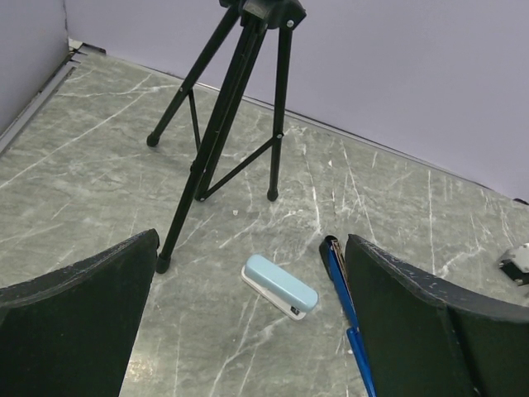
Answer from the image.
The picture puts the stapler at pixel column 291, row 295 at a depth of 16.1 in.
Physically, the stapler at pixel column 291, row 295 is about 4.0 in in length.
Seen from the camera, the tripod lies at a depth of 9.8 in.
